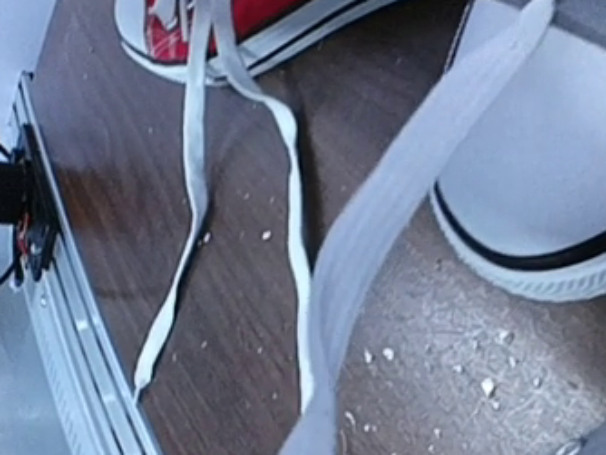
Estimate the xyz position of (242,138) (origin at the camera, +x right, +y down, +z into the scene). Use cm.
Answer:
(-2.8, -4.1, 27.9)

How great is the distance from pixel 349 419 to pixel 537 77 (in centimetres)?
14.1

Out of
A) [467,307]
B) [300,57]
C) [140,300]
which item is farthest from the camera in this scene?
[140,300]

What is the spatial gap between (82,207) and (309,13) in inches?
11.94

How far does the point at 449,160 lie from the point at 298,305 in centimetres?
12.0

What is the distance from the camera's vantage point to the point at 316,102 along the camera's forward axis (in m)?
0.24

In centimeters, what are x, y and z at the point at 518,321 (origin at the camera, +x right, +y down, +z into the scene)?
(5.9, 2.6, 16.1)

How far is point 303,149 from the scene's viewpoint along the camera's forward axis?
24.3cm

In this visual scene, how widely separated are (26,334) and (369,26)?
50.3 centimetres

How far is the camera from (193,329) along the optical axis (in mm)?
303

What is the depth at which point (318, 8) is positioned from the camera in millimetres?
209

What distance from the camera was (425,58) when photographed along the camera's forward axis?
0.642 feet

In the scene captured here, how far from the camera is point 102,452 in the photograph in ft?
1.28

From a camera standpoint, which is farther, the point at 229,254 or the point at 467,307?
the point at 229,254

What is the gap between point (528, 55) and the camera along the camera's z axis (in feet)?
0.38

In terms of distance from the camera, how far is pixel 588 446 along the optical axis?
0.09m

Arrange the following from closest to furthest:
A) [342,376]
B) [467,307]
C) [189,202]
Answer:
1. [467,307]
2. [342,376]
3. [189,202]

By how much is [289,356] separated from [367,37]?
12.7 cm

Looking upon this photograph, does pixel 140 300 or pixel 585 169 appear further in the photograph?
pixel 140 300

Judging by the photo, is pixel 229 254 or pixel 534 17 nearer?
pixel 534 17

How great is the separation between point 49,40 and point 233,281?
1.534 ft

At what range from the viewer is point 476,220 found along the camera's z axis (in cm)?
12.7

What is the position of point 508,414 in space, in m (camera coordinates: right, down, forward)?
(0.057, 0.052, 0.161)
